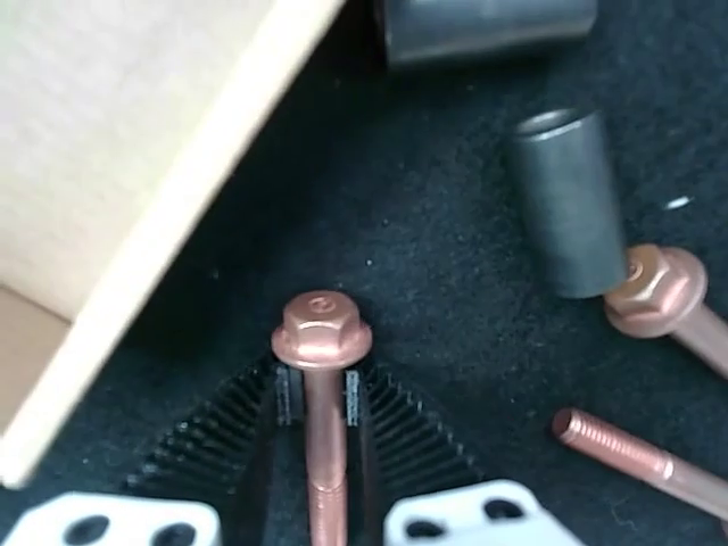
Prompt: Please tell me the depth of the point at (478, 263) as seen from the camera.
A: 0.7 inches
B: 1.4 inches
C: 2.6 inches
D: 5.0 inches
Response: D: 5.0 inches

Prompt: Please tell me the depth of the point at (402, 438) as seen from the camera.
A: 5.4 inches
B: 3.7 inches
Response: B: 3.7 inches

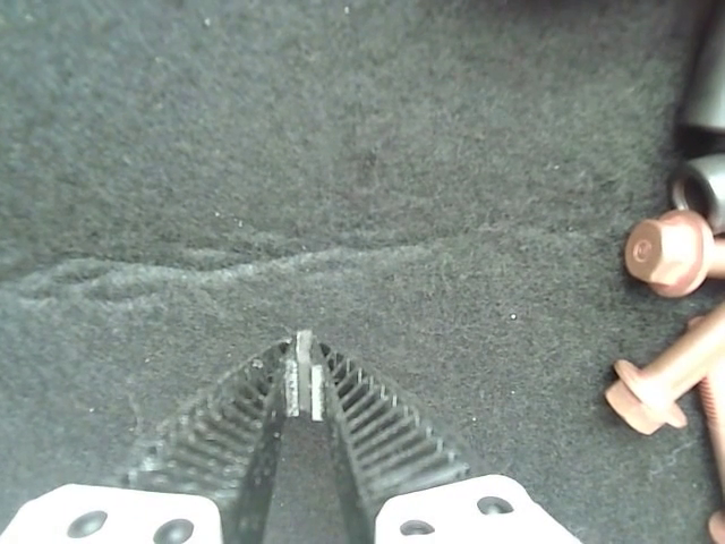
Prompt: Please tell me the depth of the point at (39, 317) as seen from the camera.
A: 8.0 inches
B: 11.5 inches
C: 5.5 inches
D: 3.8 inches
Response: C: 5.5 inches

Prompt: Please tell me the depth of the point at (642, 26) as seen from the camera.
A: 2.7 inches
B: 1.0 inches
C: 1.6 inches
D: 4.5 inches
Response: D: 4.5 inches

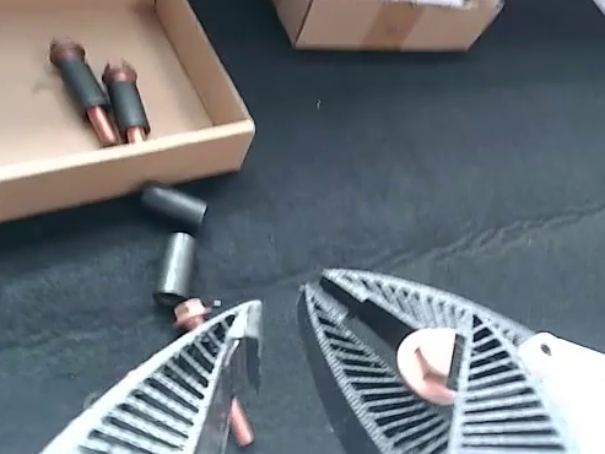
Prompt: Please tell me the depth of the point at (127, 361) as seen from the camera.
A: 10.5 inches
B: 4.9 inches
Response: A: 10.5 inches

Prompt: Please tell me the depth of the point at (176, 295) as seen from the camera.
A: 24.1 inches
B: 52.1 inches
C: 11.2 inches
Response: C: 11.2 inches

